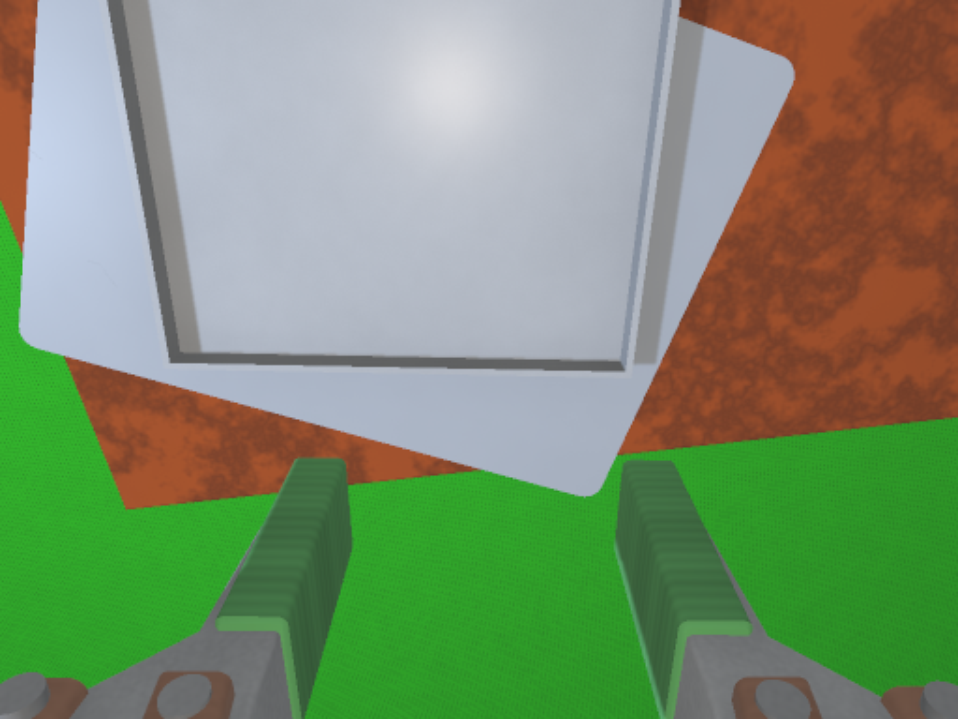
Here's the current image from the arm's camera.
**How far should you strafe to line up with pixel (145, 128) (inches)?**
left: 6.2

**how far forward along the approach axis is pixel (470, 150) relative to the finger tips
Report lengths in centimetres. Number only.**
24.4

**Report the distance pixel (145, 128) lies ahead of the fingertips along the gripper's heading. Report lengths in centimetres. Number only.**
24.0

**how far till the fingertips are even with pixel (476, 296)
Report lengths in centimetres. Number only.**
24.5

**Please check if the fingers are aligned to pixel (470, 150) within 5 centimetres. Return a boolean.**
true

